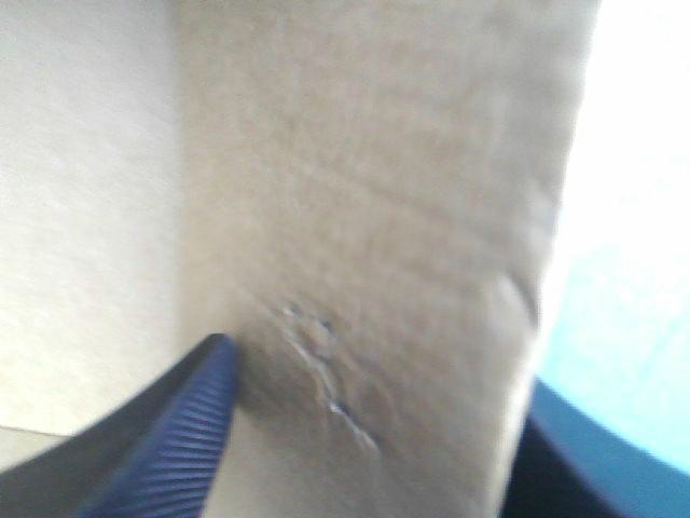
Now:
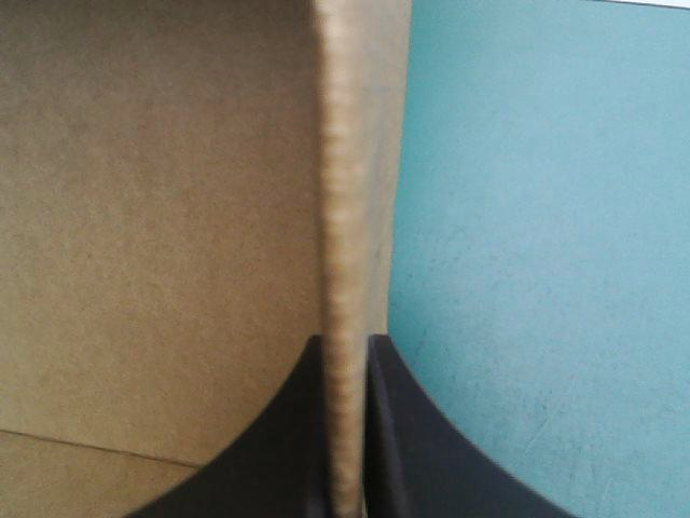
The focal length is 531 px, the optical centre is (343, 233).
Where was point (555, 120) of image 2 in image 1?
out of view
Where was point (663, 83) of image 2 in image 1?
out of view
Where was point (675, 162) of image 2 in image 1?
out of view
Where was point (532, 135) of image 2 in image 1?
out of view
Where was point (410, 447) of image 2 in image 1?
on the gripper
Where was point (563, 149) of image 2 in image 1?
out of view
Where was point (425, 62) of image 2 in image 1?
out of view
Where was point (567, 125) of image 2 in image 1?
out of view
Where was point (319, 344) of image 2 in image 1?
on the gripper
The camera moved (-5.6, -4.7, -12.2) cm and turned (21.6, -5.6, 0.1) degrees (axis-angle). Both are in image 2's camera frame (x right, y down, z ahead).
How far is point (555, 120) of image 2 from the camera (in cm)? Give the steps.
Match in image 1: out of view, so can't triangulate
Depth ≈ 38.7 cm
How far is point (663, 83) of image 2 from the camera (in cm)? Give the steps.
Match in image 1: out of view, so can't triangulate
Depth ≈ 38.1 cm
